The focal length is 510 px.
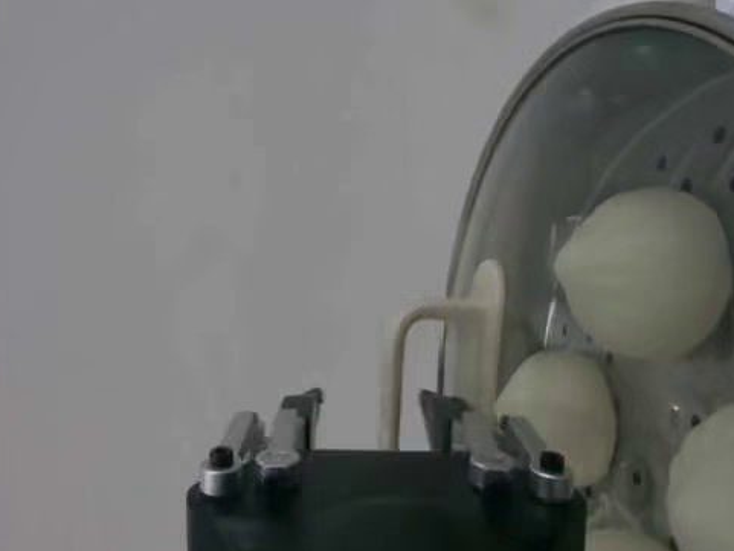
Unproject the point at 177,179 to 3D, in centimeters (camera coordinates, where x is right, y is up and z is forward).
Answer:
(-20.3, 10.3, 53.5)

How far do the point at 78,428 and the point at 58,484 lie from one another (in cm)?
6.5

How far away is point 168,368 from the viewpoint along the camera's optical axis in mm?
535

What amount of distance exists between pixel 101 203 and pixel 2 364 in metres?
0.201

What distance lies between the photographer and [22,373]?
520mm

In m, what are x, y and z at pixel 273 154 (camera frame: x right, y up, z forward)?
(-0.101, 0.130, 0.544)

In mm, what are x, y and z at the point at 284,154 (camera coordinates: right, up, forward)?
(-90, 130, 545)

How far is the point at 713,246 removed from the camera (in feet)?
0.660

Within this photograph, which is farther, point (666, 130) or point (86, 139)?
point (86, 139)

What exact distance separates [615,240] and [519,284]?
10.9cm

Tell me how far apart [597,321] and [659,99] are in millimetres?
102

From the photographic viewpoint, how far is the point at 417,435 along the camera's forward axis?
0.555 metres

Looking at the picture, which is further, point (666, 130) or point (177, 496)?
point (177, 496)

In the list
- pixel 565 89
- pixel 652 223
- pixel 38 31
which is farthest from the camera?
pixel 38 31

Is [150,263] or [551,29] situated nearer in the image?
[150,263]

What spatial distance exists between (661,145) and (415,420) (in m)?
0.396

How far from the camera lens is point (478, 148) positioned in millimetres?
566

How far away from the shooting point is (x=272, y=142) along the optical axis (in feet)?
1.783

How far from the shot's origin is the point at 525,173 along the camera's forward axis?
282 millimetres

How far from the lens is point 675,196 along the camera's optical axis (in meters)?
0.217

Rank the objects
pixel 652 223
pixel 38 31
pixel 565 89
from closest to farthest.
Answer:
pixel 652 223 → pixel 565 89 → pixel 38 31

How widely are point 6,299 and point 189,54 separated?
32.4cm

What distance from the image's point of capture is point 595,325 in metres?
0.225
